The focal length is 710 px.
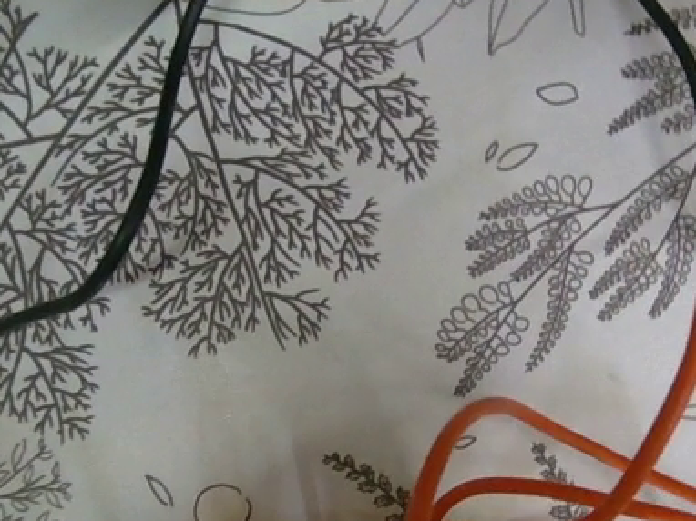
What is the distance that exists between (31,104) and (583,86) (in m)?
0.073

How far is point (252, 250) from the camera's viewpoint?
95 mm

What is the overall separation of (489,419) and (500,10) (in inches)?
2.18

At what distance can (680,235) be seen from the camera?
0.311 ft

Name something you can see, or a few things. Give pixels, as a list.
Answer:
- orange cable [655,429]

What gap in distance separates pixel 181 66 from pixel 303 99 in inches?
0.64

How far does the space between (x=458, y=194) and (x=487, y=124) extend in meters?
0.010

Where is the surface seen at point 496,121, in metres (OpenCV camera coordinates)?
(0.020, -0.019, 0.096)

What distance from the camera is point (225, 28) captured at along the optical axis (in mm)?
96

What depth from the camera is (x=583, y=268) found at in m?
0.095

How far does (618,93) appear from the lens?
9.6 cm

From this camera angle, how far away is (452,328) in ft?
0.311

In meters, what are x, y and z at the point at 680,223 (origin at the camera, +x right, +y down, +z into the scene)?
(0.046, -0.005, 0.095)

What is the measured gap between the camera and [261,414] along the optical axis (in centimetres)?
9.5

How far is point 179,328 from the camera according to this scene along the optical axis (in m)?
0.095
